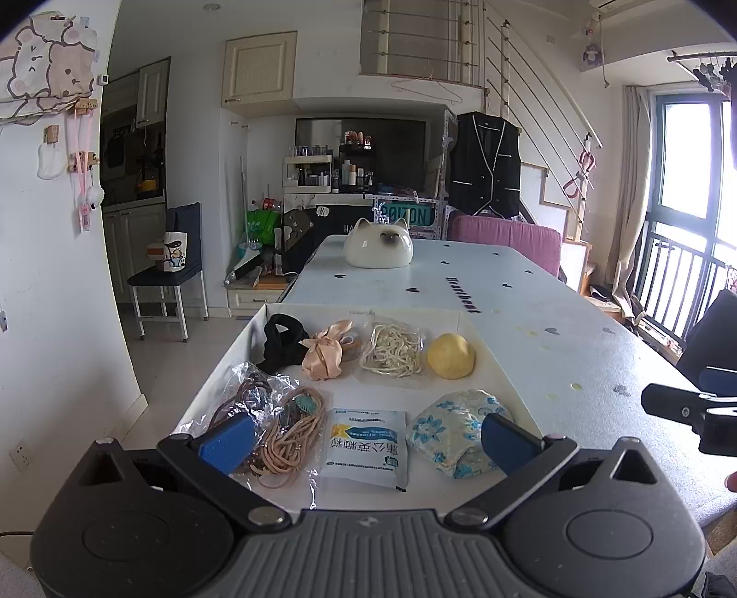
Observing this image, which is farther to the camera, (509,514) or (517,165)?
(517,165)

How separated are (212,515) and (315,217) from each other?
89.07 inches

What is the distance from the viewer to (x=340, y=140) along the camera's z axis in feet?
6.92

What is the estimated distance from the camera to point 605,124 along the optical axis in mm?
2022

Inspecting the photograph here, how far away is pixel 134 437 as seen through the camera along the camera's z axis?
121.5 cm

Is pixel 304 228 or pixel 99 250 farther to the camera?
pixel 304 228

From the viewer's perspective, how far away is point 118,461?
68 mm

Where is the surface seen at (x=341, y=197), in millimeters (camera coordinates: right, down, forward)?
(-166, -889, 2080)

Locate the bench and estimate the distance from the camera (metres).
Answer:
(530,313), 0.612 metres

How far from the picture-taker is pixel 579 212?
2009mm

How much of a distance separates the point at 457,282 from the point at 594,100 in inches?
112.53

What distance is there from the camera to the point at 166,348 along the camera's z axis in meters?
1.89

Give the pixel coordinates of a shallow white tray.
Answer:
(443, 389)

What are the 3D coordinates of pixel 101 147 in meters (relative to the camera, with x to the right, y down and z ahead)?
(-2.461, -1.741, 2.089)

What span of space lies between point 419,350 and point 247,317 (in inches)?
83.75

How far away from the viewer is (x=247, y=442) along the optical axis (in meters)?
0.13

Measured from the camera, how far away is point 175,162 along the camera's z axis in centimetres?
183.4

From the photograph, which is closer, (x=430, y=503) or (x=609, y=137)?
(x=430, y=503)

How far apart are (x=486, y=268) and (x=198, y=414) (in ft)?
2.75
